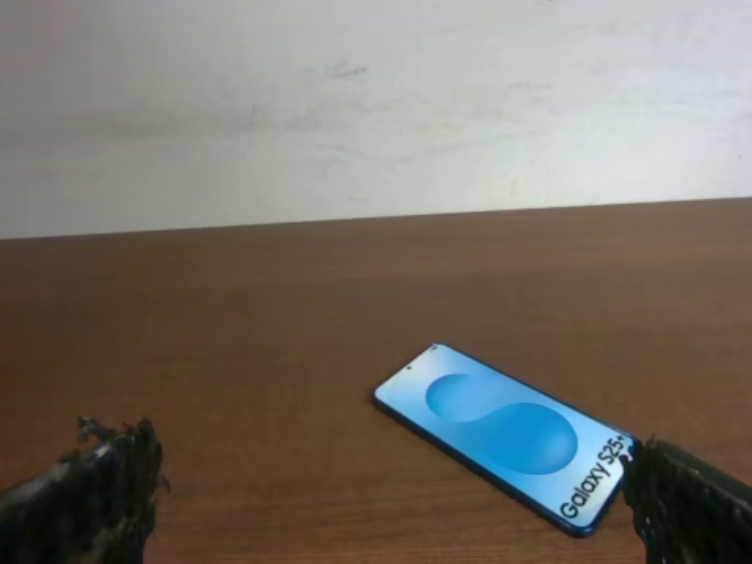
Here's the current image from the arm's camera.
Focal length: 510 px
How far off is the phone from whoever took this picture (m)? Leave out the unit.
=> 0.305
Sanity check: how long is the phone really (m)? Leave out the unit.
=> 0.157
